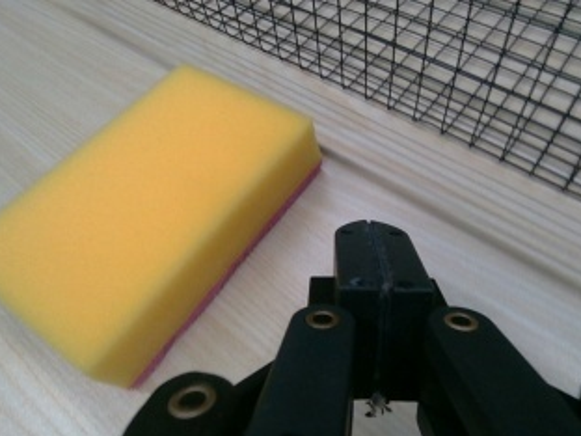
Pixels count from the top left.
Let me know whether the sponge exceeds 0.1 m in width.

no

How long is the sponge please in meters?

0.108

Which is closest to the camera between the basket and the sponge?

sponge

